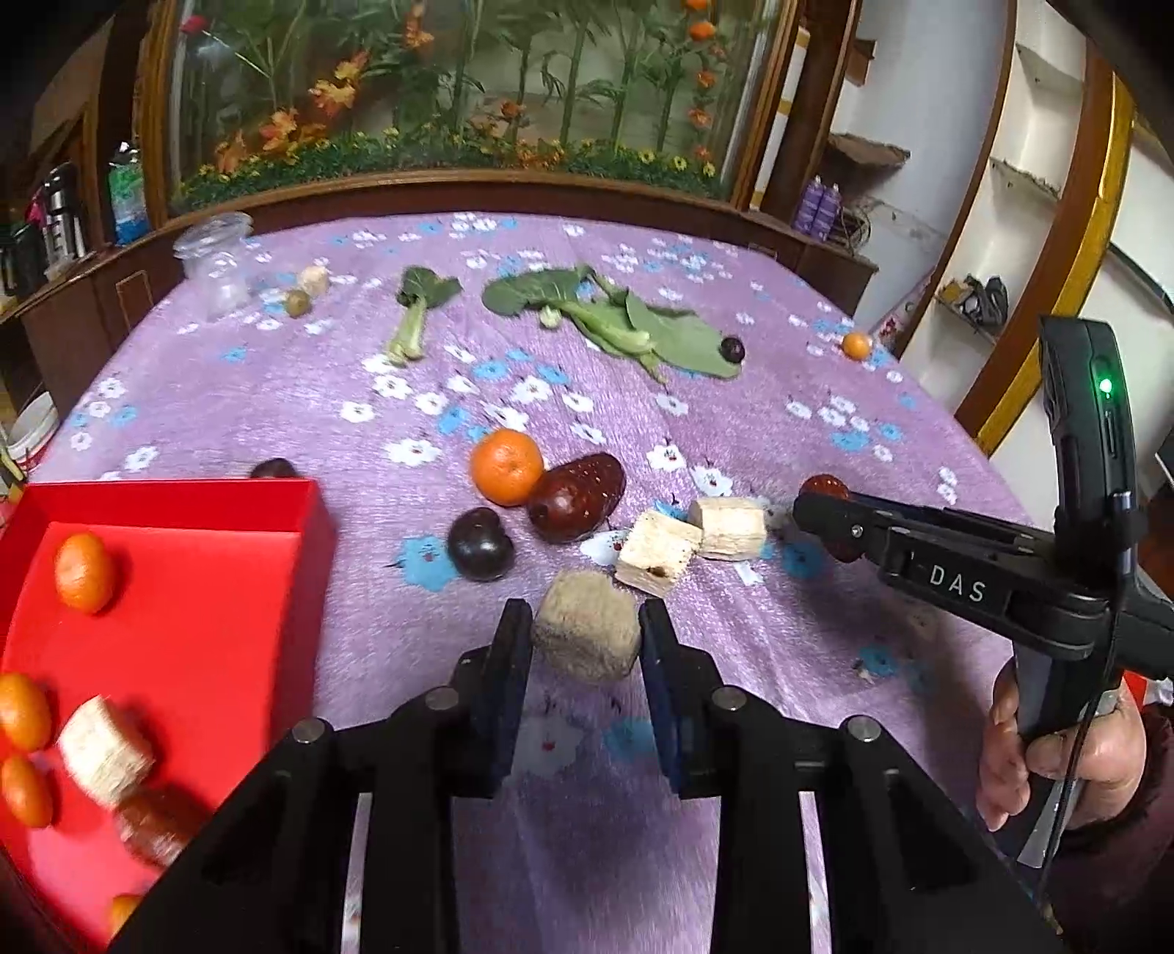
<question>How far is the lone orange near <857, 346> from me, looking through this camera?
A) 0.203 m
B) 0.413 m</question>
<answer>B) 0.413 m</answer>
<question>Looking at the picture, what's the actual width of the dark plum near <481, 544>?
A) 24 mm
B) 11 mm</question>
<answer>A) 24 mm</answer>
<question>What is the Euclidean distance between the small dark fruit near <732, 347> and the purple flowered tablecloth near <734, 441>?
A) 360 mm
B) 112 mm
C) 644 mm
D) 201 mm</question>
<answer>B) 112 mm</answer>
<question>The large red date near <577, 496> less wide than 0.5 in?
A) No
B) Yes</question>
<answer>A) No</answer>
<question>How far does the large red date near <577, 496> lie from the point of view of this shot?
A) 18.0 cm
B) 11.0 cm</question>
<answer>A) 18.0 cm</answer>
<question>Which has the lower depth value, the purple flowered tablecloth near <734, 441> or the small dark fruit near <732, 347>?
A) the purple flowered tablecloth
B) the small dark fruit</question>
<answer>A) the purple flowered tablecloth</answer>
